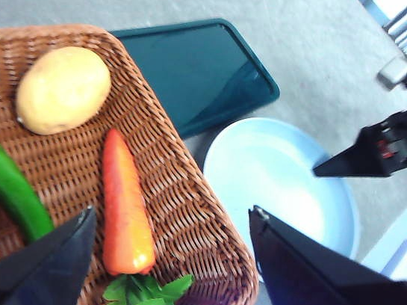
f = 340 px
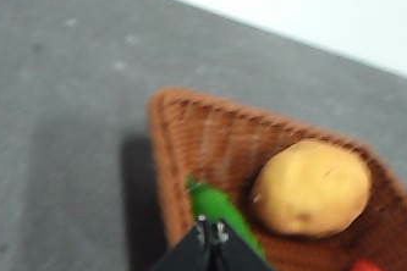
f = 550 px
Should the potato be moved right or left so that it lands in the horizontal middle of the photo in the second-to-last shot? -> Right.
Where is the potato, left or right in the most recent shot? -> Right.
